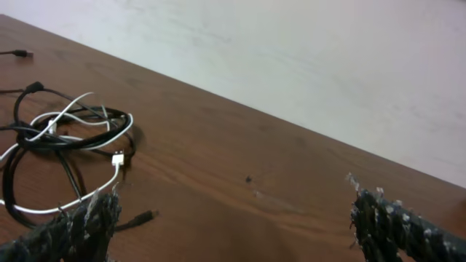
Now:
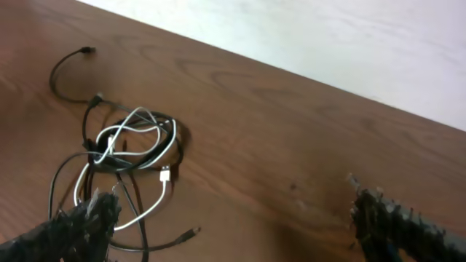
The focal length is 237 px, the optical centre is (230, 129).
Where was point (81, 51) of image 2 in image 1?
[13, 53]
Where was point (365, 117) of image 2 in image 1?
[297, 136]
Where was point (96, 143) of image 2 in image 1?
[30, 125]
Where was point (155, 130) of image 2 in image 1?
[104, 125]
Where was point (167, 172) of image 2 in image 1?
[121, 156]
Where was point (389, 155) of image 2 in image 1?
[320, 162]
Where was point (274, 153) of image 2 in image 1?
[227, 154]
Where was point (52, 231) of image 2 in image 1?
on the gripper
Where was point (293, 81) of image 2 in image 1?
[237, 107]
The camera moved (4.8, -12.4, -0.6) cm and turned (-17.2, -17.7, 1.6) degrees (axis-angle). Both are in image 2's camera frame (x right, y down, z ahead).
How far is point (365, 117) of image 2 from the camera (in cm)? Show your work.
In image 1: (297, 136)
Lens distortion: small
With the camera's turn undone = (297, 136) rotated by (17.2, 17.7, -1.6) degrees = (392, 54)
Disparity in y = 54 − 117 = -63 px
Pixels from centre = 54 − 129 = -75 px
Depth = (focal length × move down − pixels from centre × move ahead) ÷ disparity = (237 × (-12.4) − (-75) × (-0.6)) ÷ (-63) = (-2938.8 − 45) ÷ (-63) = -2983.8 ÷ (-63) = 47.4 cm
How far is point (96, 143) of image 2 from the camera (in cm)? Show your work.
In image 1: (30, 125)
Lens distortion: small
With the camera's turn undone = (30, 125) rotated by (17.2, 17.7, -1.6) degrees = (126, 62)
Disparity in y = 62 − 143 = -81 px
Pixels from centre = 62 − 129 = -67 px
Depth = (focal length × move down − pixels from centre × move ahead) ÷ disparity = (237 × (-12.4) − (-67) × (-0.6)) ÷ (-81) = (-2938.8 − 40.2) ÷ (-81) = -2979 ÷ (-81) = 36.8 cm
